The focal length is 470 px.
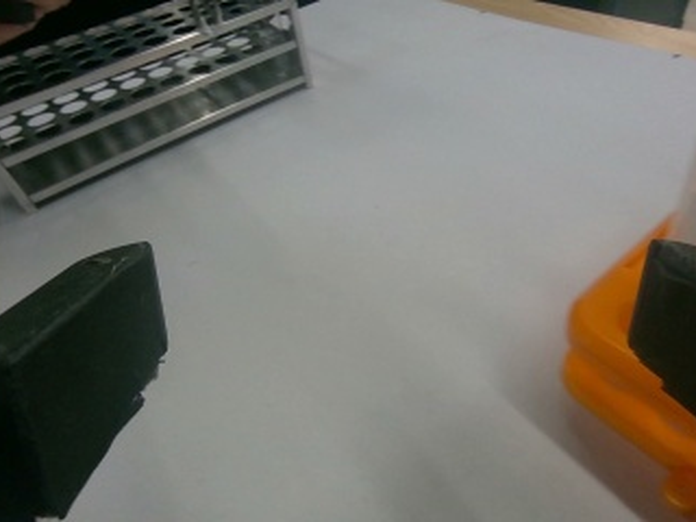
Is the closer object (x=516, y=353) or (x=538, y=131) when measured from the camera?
(x=516, y=353)

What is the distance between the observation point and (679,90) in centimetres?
32.7

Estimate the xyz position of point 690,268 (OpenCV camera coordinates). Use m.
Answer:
(0.053, 0.001, 0.071)

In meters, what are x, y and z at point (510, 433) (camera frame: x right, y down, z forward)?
(0.062, 0.066, 0.177)

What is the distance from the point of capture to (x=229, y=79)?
1.276 feet

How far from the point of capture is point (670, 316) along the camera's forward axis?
7.4 cm

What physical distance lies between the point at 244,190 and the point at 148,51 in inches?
4.77

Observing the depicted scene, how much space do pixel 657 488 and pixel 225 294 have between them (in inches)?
8.05

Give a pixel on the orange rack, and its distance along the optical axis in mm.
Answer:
(631,392), 142 mm

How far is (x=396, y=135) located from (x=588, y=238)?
15.4cm

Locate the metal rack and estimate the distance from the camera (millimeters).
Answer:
(120, 98), 351 millimeters

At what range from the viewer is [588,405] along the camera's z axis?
0.536ft

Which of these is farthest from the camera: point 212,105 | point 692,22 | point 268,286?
point 692,22

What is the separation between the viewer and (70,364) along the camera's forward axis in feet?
0.204

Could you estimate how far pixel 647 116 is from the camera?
0.310 meters

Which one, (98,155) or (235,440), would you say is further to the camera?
(98,155)

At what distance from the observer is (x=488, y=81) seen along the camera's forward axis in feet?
1.235

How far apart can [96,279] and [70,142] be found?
345 millimetres

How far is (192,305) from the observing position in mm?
251
